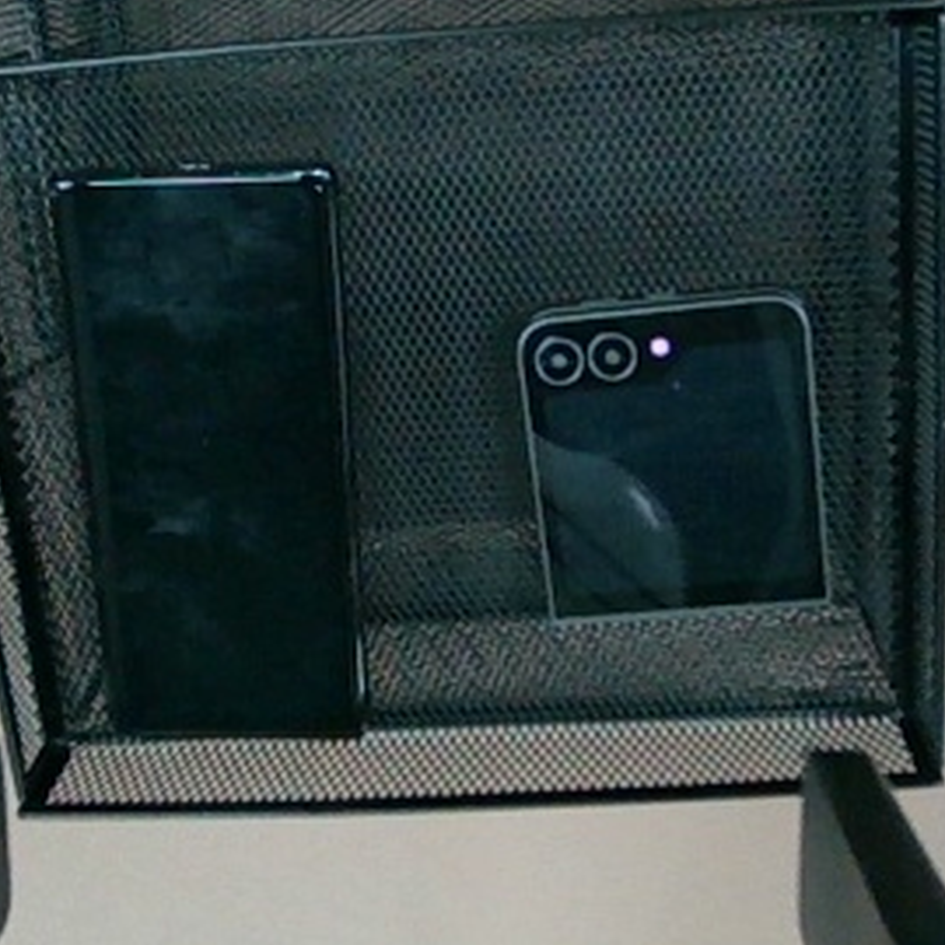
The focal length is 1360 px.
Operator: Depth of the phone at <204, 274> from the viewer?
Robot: 342mm or so.
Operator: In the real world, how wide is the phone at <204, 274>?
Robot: Around 69mm across.
